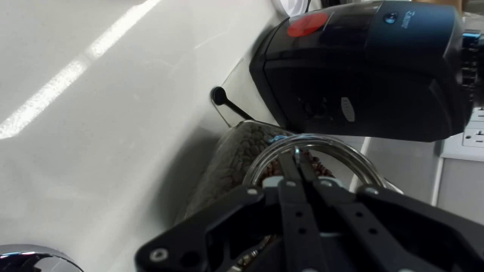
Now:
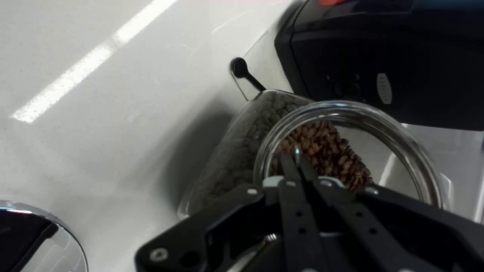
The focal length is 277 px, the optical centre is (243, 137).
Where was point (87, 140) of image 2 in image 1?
[86, 180]
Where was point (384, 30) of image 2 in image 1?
[344, 61]
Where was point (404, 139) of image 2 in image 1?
[363, 164]
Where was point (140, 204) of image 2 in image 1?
[136, 230]
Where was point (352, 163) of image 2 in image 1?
hidden
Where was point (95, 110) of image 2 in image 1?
[91, 153]
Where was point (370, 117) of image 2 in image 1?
[334, 146]
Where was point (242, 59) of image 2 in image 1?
[221, 87]
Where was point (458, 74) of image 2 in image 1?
[407, 99]
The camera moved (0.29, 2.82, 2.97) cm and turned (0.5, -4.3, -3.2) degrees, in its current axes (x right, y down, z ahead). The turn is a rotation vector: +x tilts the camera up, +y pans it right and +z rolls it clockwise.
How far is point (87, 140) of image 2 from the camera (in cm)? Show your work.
Same point in image 1: (86, 180)
Lens distortion: small
Corrected for the turn = (86, 180) rotated by (-0.5, 4.3, 3.2) degrees = (110, 173)
Shift in y = 173 - 140 = 33 px
Pixels from centre = 173 - 137 = 36 px
Depth = (focal length * move down - pixels from centre * move ahead) / shift = (277 * 2.82 - 36 * 2.97) / 33 = (781.14 - 106.92) / 33 = 674.22 / 33 = 20.4 cm
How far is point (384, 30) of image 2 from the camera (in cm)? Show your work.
Same point in image 1: (344, 61)
Lens distortion: small
Corrected for the turn = (344, 61) rotated by (-0.5, 4.3, 3.2) degrees = (372, 68)
Shift in y = 68 - 30 = 38 px
Pixels from centre = 68 - 137 = -69 px
Depth = (focal length * move down - pixels from centre * move ahead) / shift = (277 * 2.82 - (-69) * 2.97) / 38 = (781.14 - (-204.93)) / 38 = 986.07 / 38 = 25.9 cm
